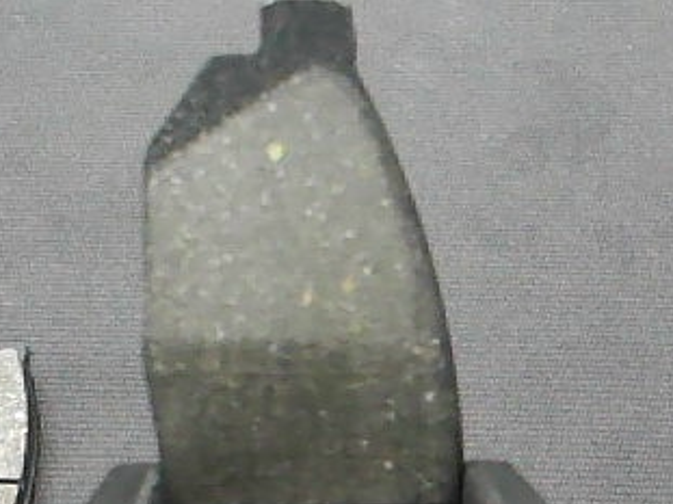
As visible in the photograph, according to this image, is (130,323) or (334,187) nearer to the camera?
(334,187)

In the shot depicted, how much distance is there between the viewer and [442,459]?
11.7 centimetres

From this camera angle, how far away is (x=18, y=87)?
18.04 inches

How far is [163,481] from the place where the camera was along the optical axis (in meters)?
0.113

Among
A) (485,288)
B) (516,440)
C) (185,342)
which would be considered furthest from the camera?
(485,288)

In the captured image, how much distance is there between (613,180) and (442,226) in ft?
0.237

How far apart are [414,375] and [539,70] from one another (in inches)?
14.44

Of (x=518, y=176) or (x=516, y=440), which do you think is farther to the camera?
(x=518, y=176)

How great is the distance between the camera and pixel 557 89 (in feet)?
1.497

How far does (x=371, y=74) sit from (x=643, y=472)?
20.5 cm

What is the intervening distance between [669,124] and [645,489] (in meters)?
0.165

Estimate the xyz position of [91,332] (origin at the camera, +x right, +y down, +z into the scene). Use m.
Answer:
(-0.089, 0.029, 0.385)

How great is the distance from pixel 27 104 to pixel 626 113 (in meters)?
0.251

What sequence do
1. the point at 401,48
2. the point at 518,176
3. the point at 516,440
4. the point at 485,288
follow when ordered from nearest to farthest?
the point at 516,440, the point at 485,288, the point at 518,176, the point at 401,48

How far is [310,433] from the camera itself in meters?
0.117

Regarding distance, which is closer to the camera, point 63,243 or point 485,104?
point 63,243

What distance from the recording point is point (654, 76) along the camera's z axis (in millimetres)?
460

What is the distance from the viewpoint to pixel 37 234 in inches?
16.21

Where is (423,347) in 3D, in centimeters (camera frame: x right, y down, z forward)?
(0.9, 1.0, 11.7)

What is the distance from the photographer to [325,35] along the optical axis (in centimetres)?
12.2

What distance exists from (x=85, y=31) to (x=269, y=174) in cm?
38.9

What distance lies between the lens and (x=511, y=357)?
0.379 meters

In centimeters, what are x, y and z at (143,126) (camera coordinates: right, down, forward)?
(-8.0, -5.2, 44.5)
